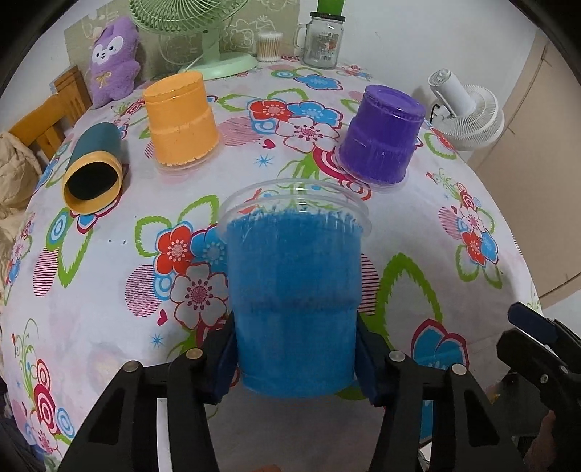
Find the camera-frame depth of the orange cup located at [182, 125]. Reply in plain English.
It's roughly 14.2 centimeters from the lens.
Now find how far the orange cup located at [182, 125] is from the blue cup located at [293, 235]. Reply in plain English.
Looks like 14.5 centimeters.
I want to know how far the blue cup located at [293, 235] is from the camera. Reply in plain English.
8.0 centimeters.
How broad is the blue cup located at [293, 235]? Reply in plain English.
5.6 centimeters, roughly.
